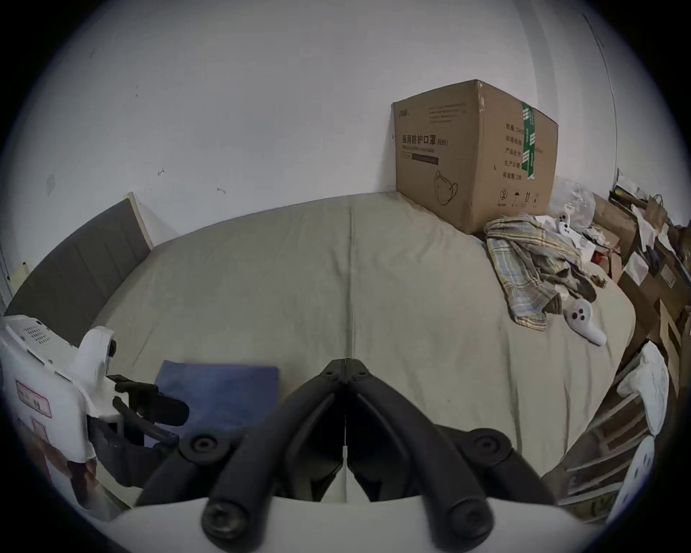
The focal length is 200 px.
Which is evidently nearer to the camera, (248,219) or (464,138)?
(464,138)

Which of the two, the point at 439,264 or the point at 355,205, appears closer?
the point at 439,264

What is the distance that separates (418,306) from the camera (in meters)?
0.35

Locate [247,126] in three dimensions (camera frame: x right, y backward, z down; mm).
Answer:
(-460, -716, -702)

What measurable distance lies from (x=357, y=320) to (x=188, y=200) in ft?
3.58

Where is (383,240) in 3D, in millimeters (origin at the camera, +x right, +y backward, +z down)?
(107, -562, -102)

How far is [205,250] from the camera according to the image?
2.161 ft

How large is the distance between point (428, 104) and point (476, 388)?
87.1 cm

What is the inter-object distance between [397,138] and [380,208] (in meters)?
0.44

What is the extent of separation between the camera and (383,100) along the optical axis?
764 millimetres

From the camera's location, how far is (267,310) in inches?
14.74

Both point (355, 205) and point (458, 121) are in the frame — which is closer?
point (458, 121)

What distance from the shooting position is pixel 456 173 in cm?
55.4

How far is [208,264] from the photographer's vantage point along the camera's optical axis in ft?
1.83

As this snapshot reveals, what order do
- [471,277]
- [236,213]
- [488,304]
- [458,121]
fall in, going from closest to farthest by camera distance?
[488,304] < [471,277] < [458,121] < [236,213]

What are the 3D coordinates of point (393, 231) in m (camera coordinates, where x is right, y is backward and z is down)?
(0.148, -0.610, -0.141)

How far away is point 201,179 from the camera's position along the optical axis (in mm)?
791

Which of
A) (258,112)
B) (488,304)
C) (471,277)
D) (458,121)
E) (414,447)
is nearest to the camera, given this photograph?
(414,447)

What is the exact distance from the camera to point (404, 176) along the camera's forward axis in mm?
919

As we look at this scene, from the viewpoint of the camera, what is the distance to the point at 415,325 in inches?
12.57

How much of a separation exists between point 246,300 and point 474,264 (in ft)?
1.76

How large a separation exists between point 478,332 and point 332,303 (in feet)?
0.88

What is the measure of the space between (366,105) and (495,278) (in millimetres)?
957
